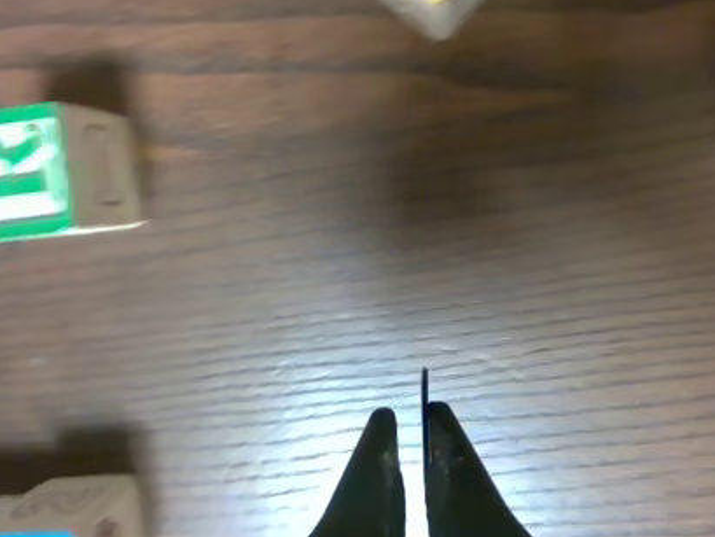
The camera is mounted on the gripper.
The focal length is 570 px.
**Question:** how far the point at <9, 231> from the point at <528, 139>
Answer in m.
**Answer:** About 0.129 m.

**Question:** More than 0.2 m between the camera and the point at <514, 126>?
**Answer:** Nope.

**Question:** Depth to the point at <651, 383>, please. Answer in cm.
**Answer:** About 14.7 cm.

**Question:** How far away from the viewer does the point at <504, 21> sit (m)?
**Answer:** About 0.143 m.

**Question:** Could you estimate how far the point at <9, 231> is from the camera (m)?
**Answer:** About 0.137 m.

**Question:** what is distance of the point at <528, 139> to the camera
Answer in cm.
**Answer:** About 14.5 cm.

